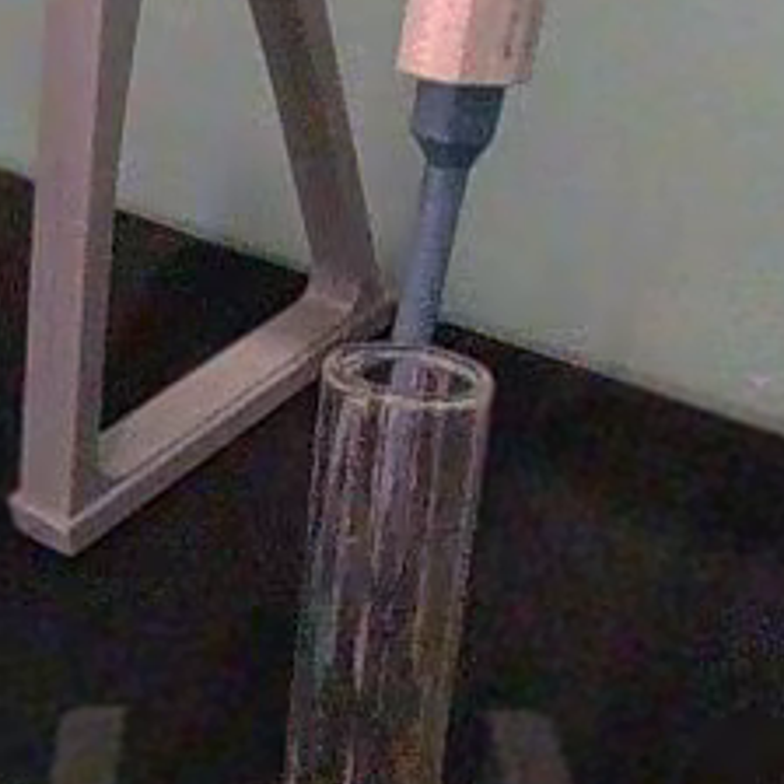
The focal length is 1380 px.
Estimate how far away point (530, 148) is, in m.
0.46
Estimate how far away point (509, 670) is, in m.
0.35
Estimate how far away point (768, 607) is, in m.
0.37
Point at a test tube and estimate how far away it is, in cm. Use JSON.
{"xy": [404, 411], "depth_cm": 13.5}
